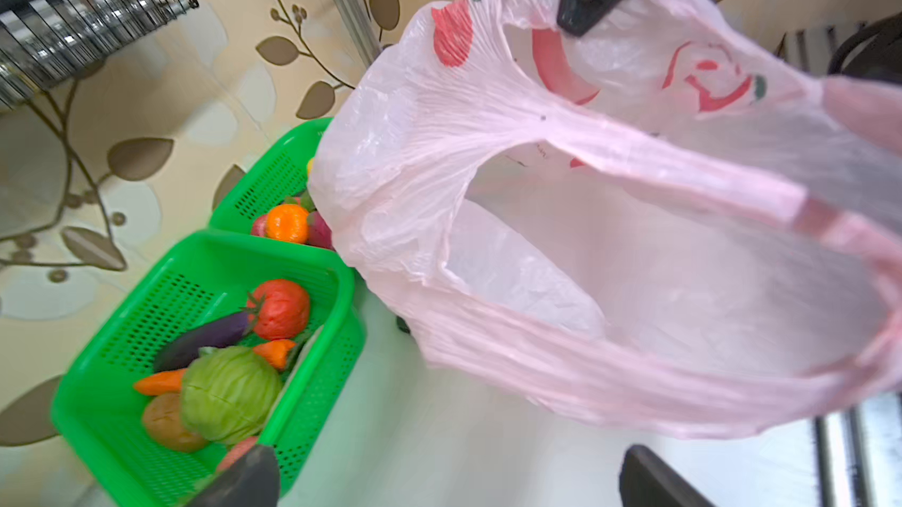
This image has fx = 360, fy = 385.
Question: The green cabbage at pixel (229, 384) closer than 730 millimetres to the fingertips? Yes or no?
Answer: yes

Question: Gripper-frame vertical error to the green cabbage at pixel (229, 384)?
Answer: 167 millimetres down

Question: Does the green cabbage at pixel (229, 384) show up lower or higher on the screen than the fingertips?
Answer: higher

